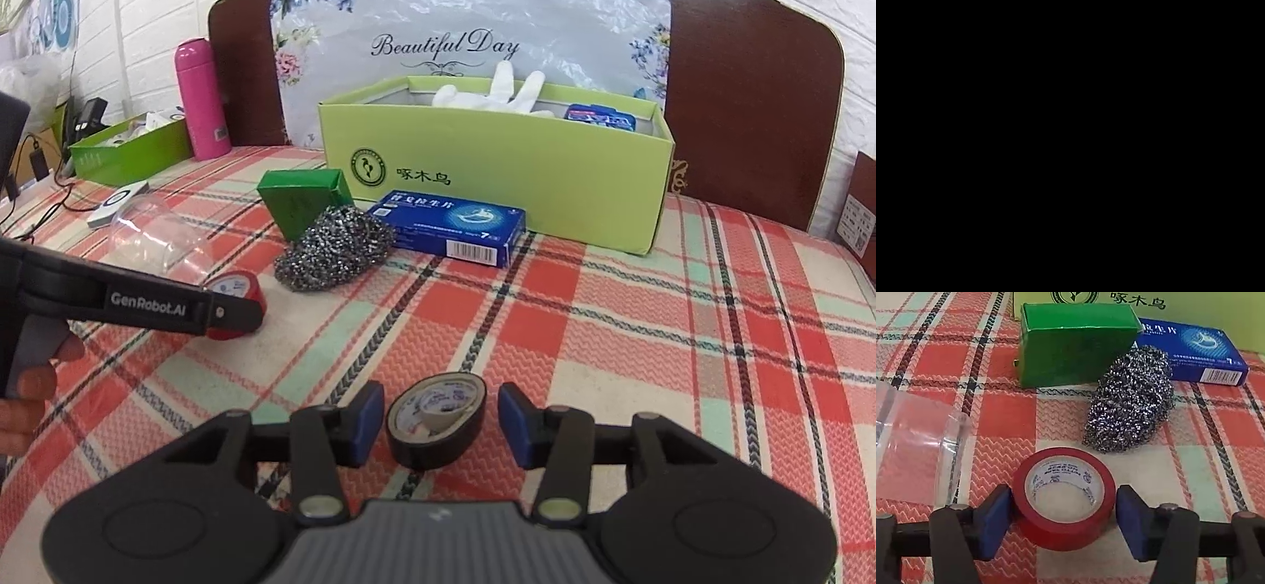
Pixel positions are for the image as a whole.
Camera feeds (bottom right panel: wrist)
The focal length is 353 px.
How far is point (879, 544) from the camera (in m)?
0.077
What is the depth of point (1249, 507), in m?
0.173
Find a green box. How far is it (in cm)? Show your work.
Pixel: (1077, 344)
Edges: (1019, 345), (1131, 345)
Size in the image = 1131 − 1019 = 112 px
Actual size ≈ 6.3 cm
Depth = focal length × actual size / size in the image = 353 × 6.3 / 112 = 19.9 cm
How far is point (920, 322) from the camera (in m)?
0.260
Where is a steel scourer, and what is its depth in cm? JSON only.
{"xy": [1128, 404], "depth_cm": 18.0}
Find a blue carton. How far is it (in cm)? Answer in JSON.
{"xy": [1200, 352], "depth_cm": 24.5}
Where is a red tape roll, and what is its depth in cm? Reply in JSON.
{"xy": [1064, 503], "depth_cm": 15.4}
